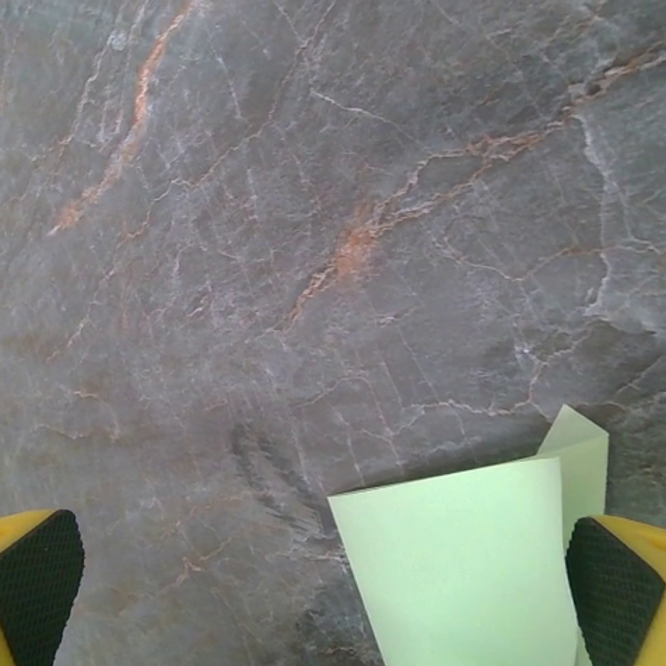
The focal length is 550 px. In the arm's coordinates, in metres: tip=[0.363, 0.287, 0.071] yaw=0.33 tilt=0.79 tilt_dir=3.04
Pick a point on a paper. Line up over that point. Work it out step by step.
Paper: pixel (458, 558)
Spot straight below the gripper: (470, 453)
Offset right in the image ≈ 0.005 m (measured parallel to the ground, though from here the point appears left of the landing spot)
Offset up in the image ≈ -0.020 m
Image right, in the arm's axes = (cos(yaw), sin(yaw)) = (cos(0.33), sin(0.33)) = (0.946, 0.324)
Image up, in the arm's axes = (-sin(yaw), cos(yaw)) = (-0.324, 0.946)
Move = offset right × image right + offset up × image up = 0.005 × (0.946, 0.324) + (-0.020) × (-0.324, 0.946) = (0.011, -0.017) m
Target = tip + move = (0.363, 0.287) + (0.011, -0.017) = (0.374, 0.270) m
Length of the move = √(0.011² + (-0.017)²) = 0.02025 m
Lined up before moving (within 0.02 m)? 0.02025 ≥ 0.02, so no
